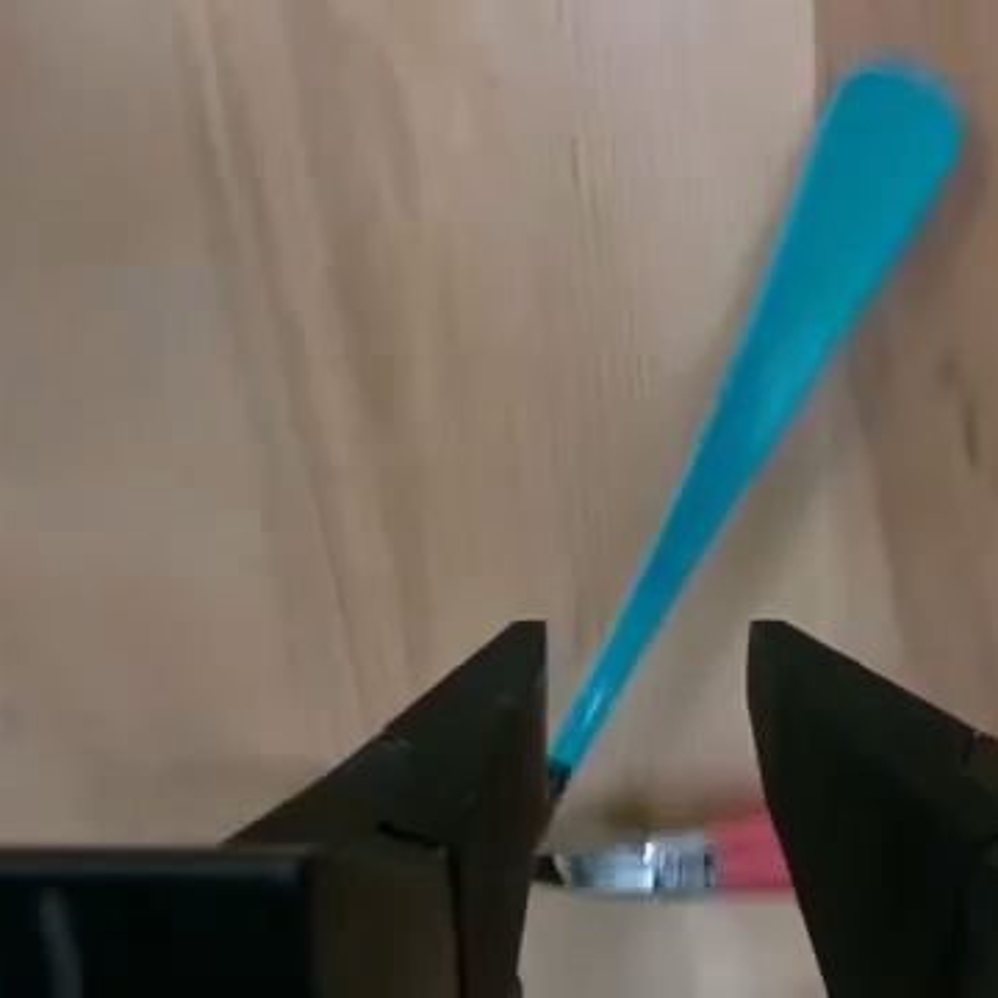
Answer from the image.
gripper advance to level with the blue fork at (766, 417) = 3.1cm
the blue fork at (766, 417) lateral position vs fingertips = 1.7cm to the right
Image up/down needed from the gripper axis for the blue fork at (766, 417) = up
